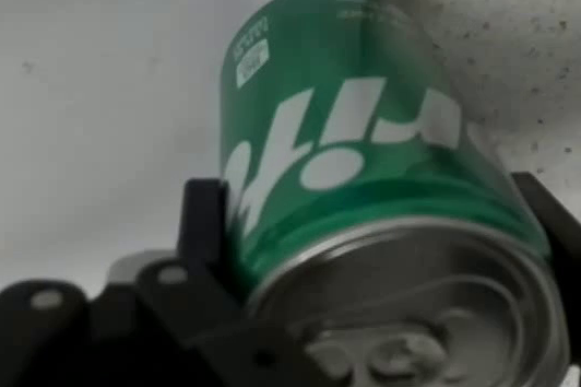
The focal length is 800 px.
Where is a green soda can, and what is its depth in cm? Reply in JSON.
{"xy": [387, 235], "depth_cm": 12.6}
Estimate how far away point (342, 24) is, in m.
0.179
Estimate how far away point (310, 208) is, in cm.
13.3
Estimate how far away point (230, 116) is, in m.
0.177
